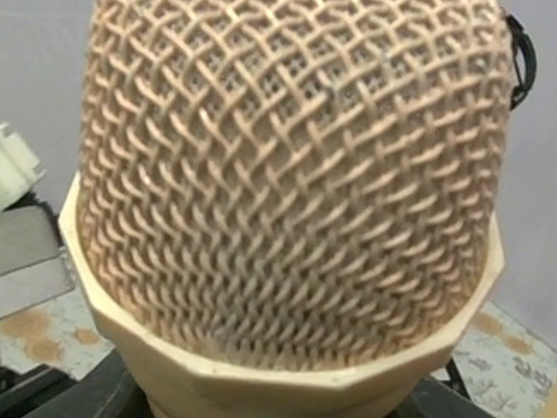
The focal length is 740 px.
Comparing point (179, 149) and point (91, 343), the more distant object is point (91, 343).
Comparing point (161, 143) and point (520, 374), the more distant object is point (520, 374).
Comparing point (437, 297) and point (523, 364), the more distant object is point (523, 364).
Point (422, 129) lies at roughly 6 cm from the camera.
